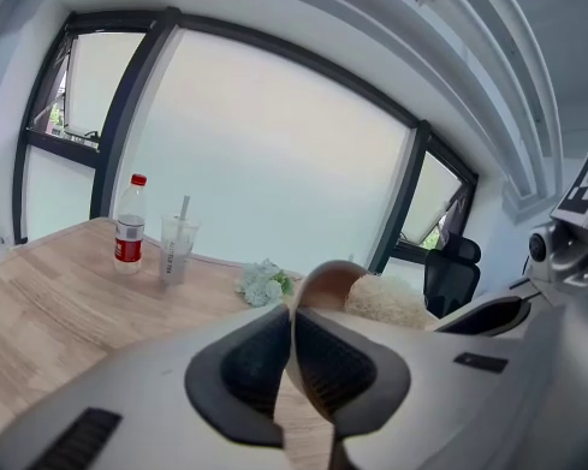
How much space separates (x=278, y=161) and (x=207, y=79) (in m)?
0.557

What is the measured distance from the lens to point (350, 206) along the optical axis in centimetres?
104.3

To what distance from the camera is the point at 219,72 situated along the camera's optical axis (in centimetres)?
63.6

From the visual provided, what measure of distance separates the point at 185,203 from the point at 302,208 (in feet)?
2.231

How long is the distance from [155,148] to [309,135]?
787 millimetres

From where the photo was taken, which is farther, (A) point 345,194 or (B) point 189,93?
(A) point 345,194

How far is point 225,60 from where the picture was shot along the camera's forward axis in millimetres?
619

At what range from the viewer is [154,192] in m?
0.748

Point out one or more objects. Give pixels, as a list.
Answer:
- brown bowl [328, 272]

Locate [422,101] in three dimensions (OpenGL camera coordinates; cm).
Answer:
(73.6, 72.1, -72.8)

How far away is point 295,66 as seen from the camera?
0.707 meters

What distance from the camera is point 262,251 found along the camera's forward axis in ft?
3.246

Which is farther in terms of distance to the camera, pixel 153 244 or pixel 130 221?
pixel 153 244

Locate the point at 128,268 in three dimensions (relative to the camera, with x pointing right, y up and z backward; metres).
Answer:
(-0.362, -0.086, -0.314)

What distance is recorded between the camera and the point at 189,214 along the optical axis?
0.827 metres

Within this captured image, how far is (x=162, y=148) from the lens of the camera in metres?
0.692

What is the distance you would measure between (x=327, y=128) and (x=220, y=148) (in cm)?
57.0
